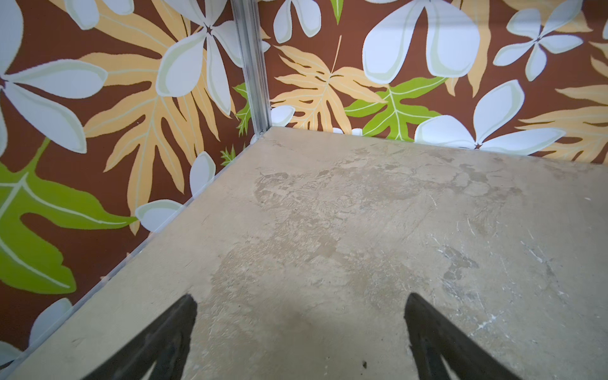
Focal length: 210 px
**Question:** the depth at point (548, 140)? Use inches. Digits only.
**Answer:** 14.9

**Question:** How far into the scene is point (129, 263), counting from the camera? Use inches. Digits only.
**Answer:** 9.7

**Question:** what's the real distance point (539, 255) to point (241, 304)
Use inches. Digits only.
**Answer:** 12.4

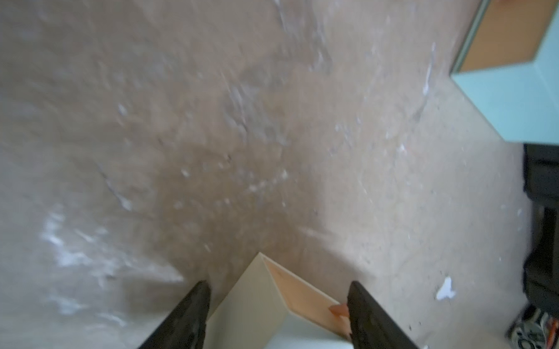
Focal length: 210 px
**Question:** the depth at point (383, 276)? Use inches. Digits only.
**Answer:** 5.7

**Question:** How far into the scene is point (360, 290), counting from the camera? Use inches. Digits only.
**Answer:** 3.4

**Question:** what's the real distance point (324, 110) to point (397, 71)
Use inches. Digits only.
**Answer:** 1.9

